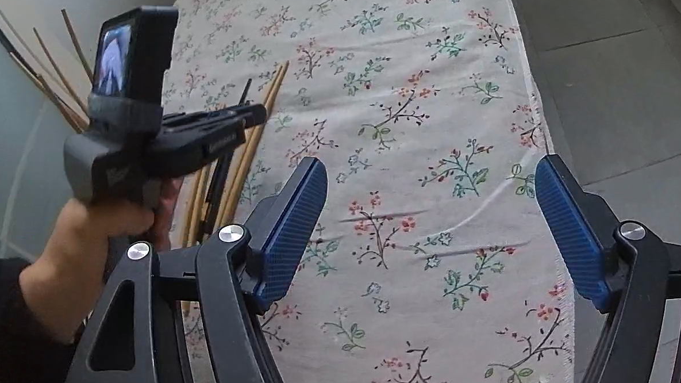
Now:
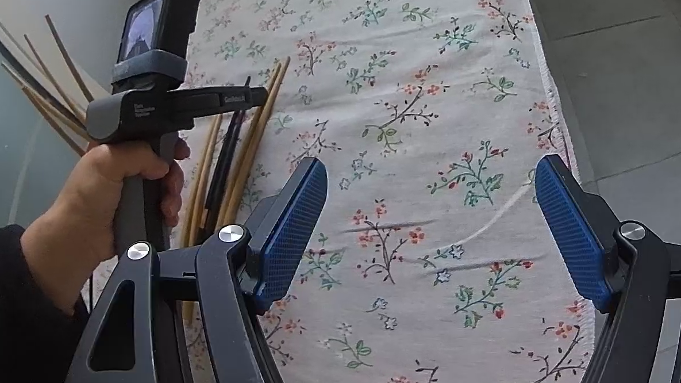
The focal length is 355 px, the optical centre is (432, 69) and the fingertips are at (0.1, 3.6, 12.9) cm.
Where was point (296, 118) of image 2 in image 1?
[296, 117]
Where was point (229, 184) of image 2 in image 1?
[229, 181]
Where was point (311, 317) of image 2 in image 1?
[307, 302]
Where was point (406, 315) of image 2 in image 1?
[398, 298]
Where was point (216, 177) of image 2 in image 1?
[217, 173]
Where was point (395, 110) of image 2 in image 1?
[389, 111]
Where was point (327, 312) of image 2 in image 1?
[323, 297]
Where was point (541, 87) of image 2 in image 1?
[524, 91]
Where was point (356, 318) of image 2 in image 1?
[350, 302]
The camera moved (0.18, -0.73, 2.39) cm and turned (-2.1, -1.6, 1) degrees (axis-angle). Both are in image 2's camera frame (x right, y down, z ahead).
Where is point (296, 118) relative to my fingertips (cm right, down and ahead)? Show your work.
In image 1: (296, 117)
Lens distortion: too large to triangulate
Depth: about 30.8 cm
Right of the camera: about -12.5 cm
Down from the camera: about 4.5 cm
Offset = (right, down, depth) - fingertips = (-12.5, 4.5, 30.8) - (0.1, 3.6, 12.9) = (-12.6, 0.9, 17.9) cm
Between the fingers? no
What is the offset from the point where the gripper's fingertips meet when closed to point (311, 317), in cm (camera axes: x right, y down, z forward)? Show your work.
In image 1: (307, 302)
Lens distortion: too large to triangulate
Depth: about 18.9 cm
Right of the camera: about -8.3 cm
Down from the camera: about 17.0 cm
Offset = (right, down, depth) - fingertips = (-8.3, 17.0, 18.9) - (0.1, 3.6, 12.9) = (-8.4, 13.4, 6.0) cm
Between the fingers? no
